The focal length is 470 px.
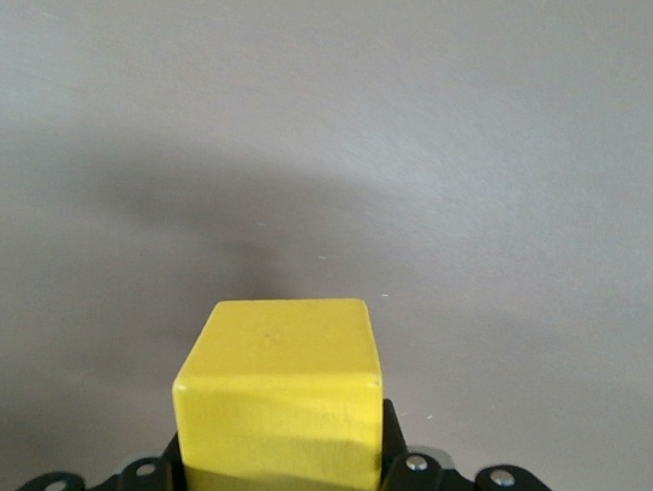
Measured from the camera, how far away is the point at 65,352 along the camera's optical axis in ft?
0.903

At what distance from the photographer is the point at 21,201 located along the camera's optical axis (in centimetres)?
26.4

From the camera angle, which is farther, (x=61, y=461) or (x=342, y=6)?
(x=61, y=461)

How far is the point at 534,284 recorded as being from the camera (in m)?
0.269

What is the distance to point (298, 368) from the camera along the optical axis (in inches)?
4.71

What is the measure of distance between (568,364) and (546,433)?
0.046 meters

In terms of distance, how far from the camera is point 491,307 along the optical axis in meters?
0.271

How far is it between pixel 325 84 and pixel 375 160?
0.050 metres

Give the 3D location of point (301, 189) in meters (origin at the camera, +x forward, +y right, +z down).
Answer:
(0.263, -0.014, -0.031)

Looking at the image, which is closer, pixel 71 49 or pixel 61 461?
pixel 71 49

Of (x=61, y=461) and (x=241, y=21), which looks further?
(x=61, y=461)

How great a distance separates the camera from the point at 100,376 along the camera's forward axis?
0.908 ft

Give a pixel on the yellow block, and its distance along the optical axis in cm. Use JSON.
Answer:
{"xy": [279, 410], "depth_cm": 11.5}

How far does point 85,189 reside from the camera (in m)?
0.263

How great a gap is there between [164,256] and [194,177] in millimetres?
49

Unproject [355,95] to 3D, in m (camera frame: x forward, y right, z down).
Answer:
(0.257, 0.016, -0.082)

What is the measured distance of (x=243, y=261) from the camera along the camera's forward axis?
0.881 feet

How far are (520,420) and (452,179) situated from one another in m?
0.151
